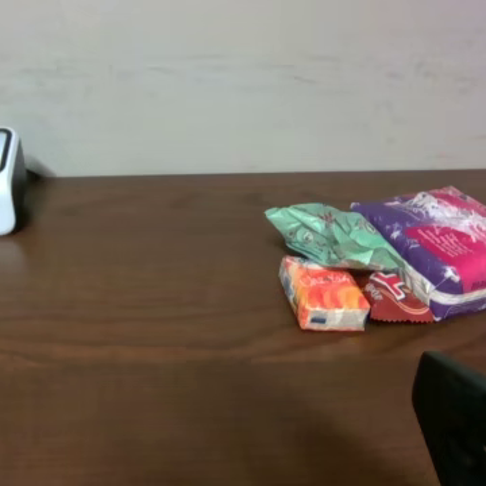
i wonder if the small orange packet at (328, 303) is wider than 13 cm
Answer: No
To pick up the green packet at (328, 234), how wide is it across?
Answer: 5.1 cm
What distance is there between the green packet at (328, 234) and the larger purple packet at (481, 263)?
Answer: 11.4 cm
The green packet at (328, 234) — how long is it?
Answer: 11.0 cm
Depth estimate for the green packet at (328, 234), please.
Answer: 37.6 cm
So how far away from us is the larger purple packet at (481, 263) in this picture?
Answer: 33.2 cm
